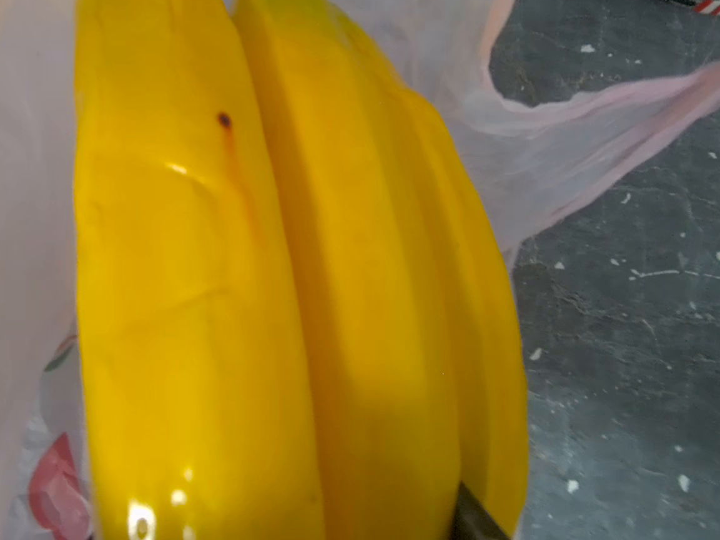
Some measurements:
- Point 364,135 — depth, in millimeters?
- Around 77 mm.
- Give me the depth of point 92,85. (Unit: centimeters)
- Around 5.9 cm.
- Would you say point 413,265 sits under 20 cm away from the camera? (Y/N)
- Y.
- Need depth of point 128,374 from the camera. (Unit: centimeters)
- Around 5.1 cm.
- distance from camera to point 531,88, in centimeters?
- Around 24.4 cm.
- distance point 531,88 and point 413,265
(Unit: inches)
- Around 8.2 in.
